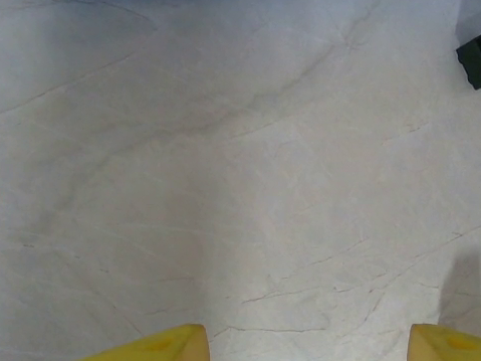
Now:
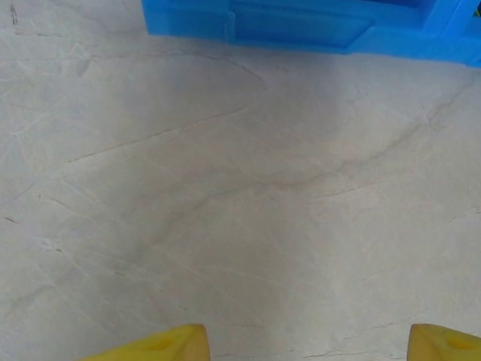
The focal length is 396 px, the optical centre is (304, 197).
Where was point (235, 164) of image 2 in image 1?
[134, 115]
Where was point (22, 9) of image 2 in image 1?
out of view
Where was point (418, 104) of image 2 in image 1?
[330, 22]
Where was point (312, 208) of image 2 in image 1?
[227, 150]
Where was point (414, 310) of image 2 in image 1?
[353, 240]
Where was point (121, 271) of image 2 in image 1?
[29, 242]
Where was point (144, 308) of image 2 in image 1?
[62, 276]
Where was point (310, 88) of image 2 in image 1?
[205, 22]
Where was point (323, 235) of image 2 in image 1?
[243, 177]
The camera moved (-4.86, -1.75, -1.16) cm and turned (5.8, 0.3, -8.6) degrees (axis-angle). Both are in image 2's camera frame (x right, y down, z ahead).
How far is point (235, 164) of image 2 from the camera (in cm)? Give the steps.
Same point in image 1: (134, 115)
Lens distortion: small
Corrected for the turn = (134, 115) rotated by (-5.8, -0.3, 8.6) degrees = (146, 132)
Disparity in x = 146 − 235 = -89 px
Pixels from centre = 146 − 304 = -158 px
Depth = (focal length × move right − pixels from centre × move ahead) / disparity = (396 × (-4.86) − (-158) × (-1.16)) / (-89) = (-1924.56 − 183.28) / (-89) = -2107.84 / (-89) = 23.7 cm
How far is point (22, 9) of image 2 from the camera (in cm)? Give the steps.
Same point in image 1: out of view, so can't triangulate
Estimated depth ≈ 20.7 cm
